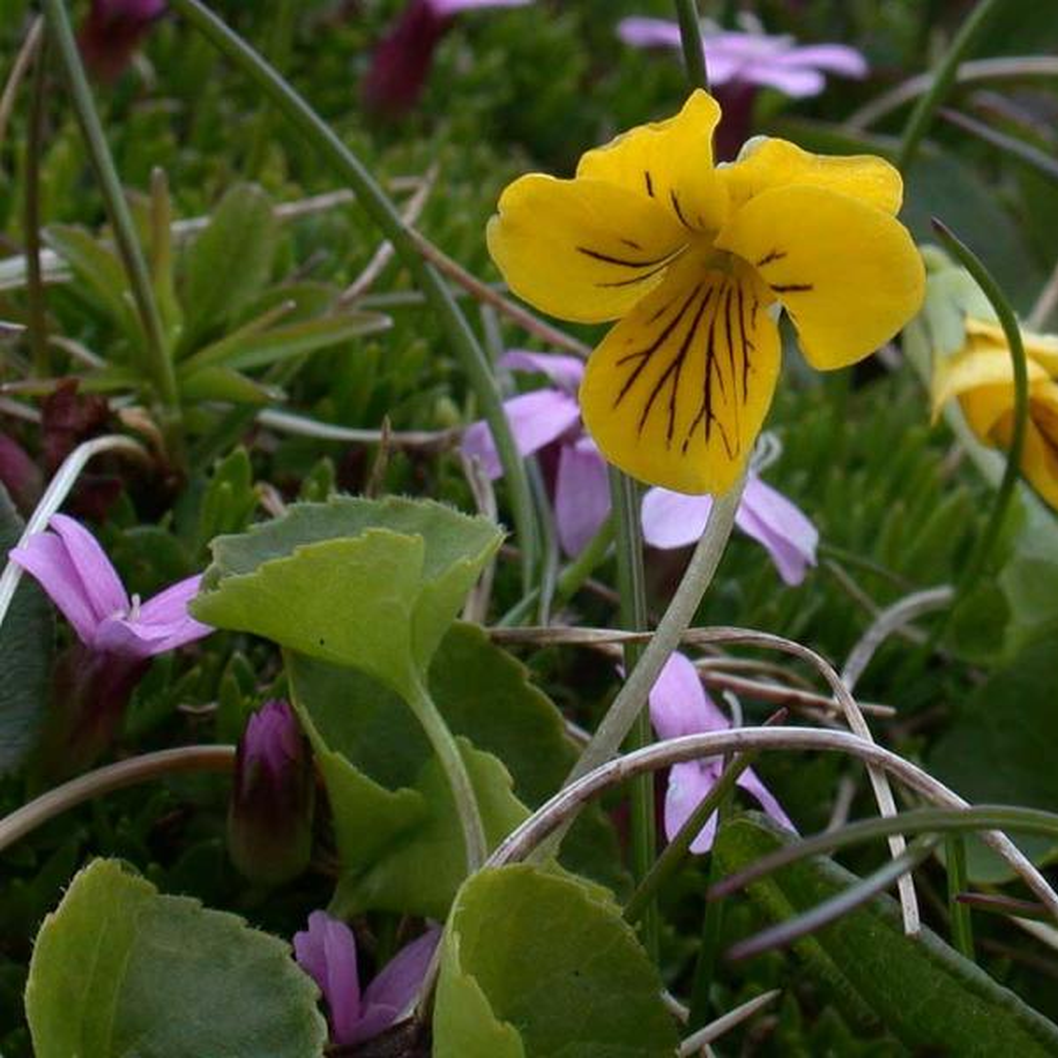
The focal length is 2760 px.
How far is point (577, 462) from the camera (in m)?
0.151
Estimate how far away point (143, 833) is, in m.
0.135
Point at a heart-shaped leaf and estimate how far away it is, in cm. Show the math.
Location: (350, 582)
Edge pixels: (194, 600), (484, 565)
Apparent size = sqrt((484 - 194)^2 + (600 - 565)^2) = 292 px
True size ≈ 1.3 cm
Depth = focal length * true size / apparent size = 2760 * 1.3 / 292 = 12.3 cm
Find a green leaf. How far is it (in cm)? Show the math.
Location: (411, 794)
Edge pixels: (316, 755), (605, 819)
Apparent size = sqrt((605 - 316)^2 + (819 - 755)^2) = 296 px
True size ≈ 1.4 cm
Depth = focal length * true size / apparent size = 2760 * 1.4 / 296 = 13.1 cm
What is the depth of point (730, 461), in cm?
12.0
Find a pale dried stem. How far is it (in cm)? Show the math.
Location: (840, 695)
Edge pixels: (501, 632), (917, 903)
Apparent size = sqrt((917 - 501)^2 + (903 - 632)^2) = 496 px
True size ≈ 2.3 cm
Depth = focal length * true size / apparent size = 2760 * 2.3 / 496 = 12.8 cm
